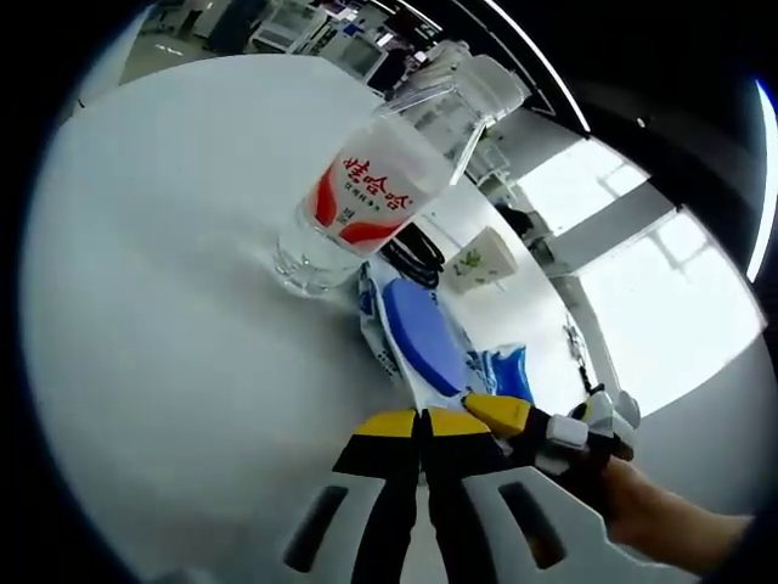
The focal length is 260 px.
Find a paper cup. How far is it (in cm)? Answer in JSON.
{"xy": [484, 260], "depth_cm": 31.1}
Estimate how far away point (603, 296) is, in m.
2.153
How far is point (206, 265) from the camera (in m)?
0.118
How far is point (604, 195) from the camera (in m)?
2.549
